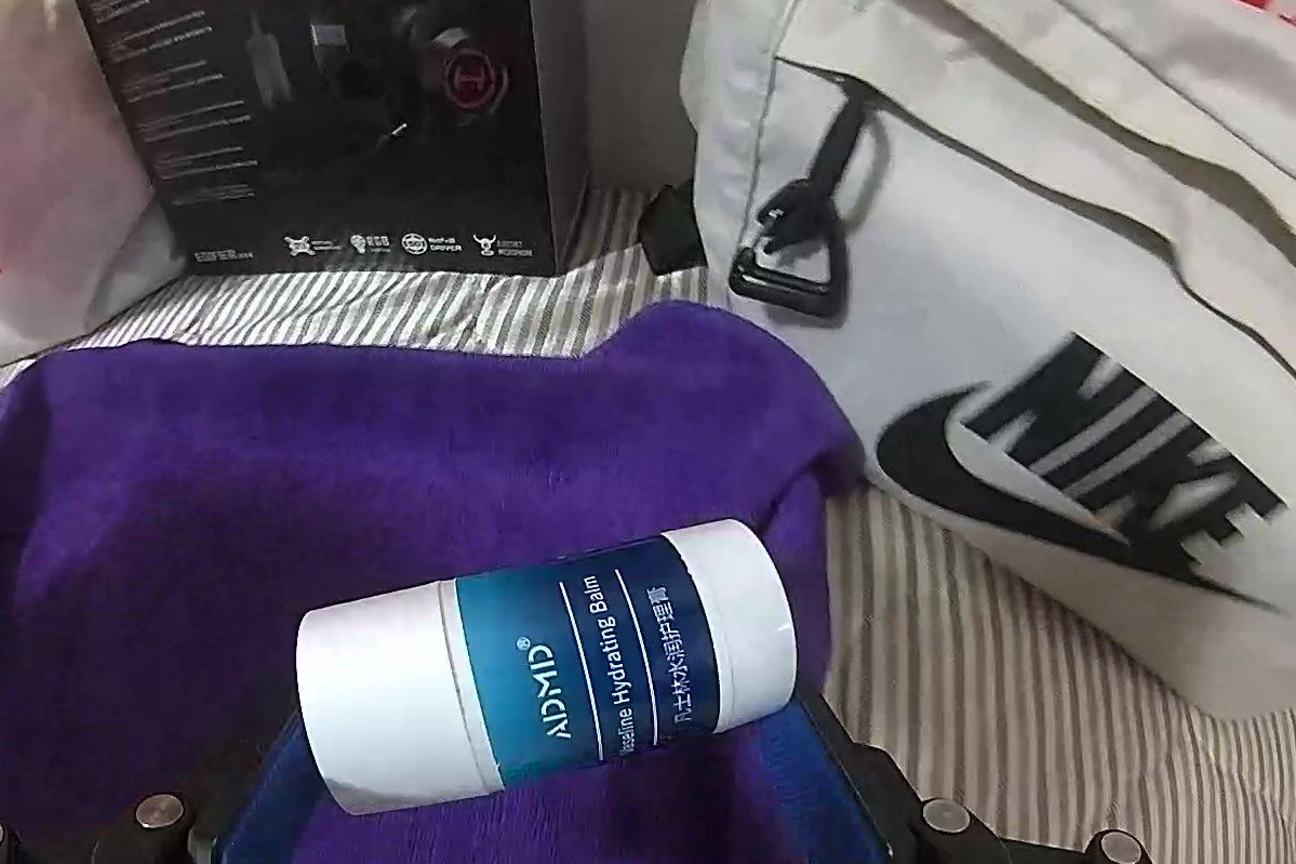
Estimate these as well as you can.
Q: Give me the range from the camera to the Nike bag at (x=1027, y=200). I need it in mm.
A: 118 millimetres
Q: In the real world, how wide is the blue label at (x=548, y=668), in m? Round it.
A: 0.03 metres
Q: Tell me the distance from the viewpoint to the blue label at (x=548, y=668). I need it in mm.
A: 90 millimetres
